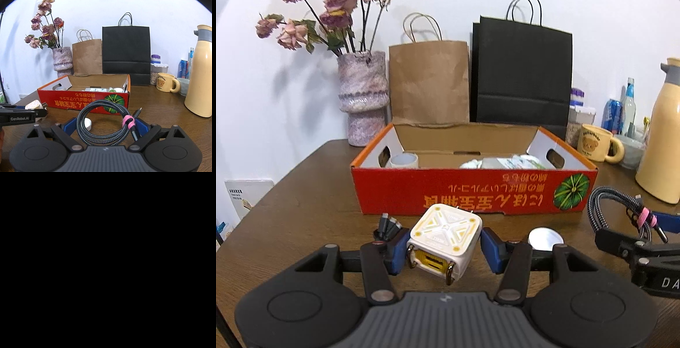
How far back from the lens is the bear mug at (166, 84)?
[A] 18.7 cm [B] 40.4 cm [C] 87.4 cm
[B]
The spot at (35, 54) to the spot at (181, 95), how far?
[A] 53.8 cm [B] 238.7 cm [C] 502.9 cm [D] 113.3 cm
[D]
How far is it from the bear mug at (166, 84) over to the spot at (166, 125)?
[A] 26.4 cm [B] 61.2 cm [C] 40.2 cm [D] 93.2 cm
[A]
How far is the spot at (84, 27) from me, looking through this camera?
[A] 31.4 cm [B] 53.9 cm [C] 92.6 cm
[B]
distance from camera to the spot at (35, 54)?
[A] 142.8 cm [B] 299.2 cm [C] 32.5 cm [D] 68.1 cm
[D]
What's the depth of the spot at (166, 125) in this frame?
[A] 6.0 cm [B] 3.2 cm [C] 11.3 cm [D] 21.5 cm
[D]
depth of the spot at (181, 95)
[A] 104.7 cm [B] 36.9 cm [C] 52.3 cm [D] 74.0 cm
[B]
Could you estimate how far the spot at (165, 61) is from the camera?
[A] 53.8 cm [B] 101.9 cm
[A]
